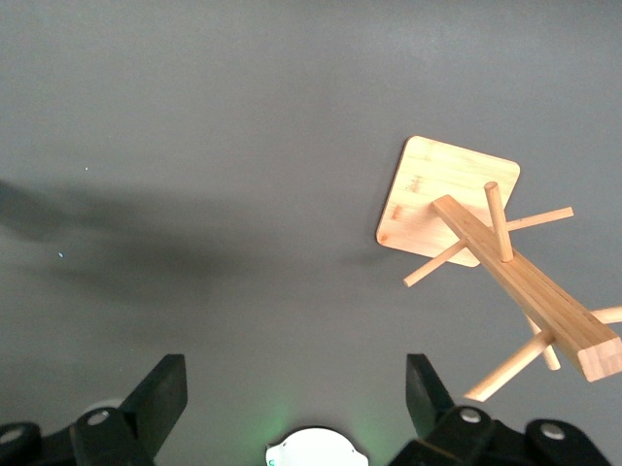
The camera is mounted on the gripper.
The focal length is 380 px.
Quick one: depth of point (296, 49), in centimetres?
47.8 centimetres
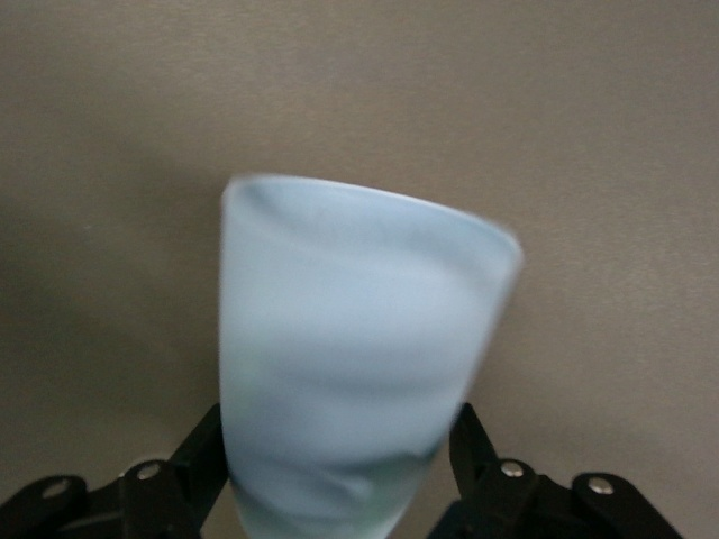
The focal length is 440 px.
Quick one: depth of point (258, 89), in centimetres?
16.2 centimetres
